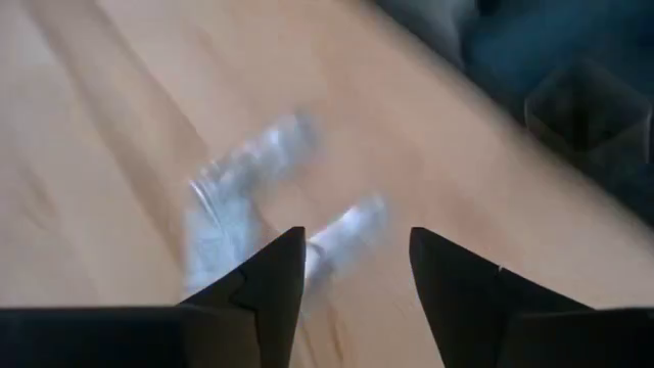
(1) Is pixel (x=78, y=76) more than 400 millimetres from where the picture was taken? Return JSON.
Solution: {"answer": false}
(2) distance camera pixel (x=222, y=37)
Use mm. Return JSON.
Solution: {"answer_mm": 231}
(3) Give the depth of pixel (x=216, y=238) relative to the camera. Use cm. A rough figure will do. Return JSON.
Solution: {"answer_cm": 17}
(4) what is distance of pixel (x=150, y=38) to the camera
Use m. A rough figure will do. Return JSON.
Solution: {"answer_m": 0.23}
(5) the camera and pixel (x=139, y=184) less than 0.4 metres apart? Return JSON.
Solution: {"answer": true}
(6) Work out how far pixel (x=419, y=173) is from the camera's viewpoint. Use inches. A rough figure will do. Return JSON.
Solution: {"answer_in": 7}
